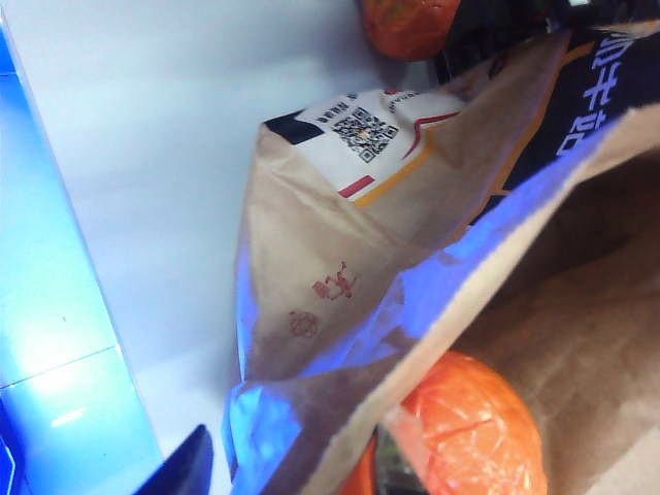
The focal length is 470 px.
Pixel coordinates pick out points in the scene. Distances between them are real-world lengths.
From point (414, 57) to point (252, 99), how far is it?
0.419ft

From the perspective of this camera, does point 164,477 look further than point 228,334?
No

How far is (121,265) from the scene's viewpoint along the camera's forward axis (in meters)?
0.277

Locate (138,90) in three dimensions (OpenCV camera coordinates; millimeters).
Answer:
(-119, -94, 285)

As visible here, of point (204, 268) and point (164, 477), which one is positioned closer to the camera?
point (164, 477)

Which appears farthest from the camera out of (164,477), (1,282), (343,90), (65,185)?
(1,282)

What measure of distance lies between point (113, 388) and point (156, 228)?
0.768m

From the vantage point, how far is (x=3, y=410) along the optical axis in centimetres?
82.8

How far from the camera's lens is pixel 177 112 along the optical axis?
11.70 inches

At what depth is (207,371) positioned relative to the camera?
0.995 ft

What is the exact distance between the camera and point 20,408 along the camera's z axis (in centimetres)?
84.5

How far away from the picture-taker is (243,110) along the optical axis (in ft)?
1.051

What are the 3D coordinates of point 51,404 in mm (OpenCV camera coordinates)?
(-525, 292, 867)

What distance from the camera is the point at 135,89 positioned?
284 millimetres

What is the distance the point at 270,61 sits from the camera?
331 millimetres

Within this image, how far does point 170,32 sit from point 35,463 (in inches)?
35.02
